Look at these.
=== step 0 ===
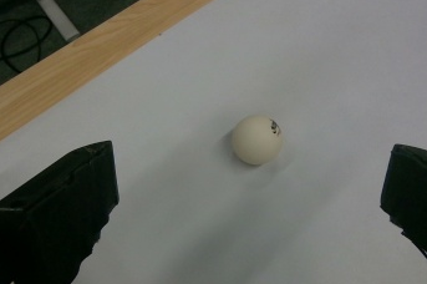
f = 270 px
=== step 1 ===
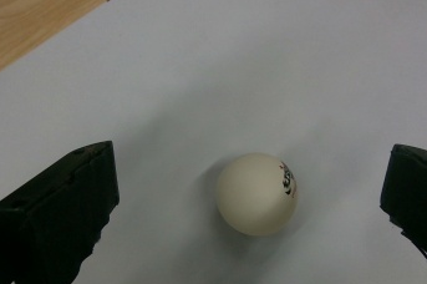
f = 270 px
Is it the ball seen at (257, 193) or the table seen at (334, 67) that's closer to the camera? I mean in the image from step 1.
The ball is closer.
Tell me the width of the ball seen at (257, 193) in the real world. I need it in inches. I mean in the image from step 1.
I'd estimate 1.5 inches.
